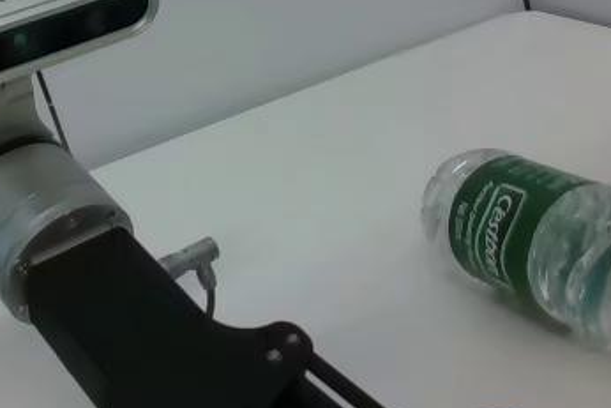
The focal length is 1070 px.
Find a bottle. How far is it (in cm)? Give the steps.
Pixel: (590, 253)
Edge pixels: (563, 324), (607, 186)
Size in the image = √((607 - 563)² + (324 - 186)²) = 145 px
Real size ≈ 5.8 cm
Distance from the camera = focal length × real size / size in the image = 1070 × 5.8 / 145 = 42.8 cm
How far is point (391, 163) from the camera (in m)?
0.675
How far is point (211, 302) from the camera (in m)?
0.563
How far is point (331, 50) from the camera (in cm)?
88.0
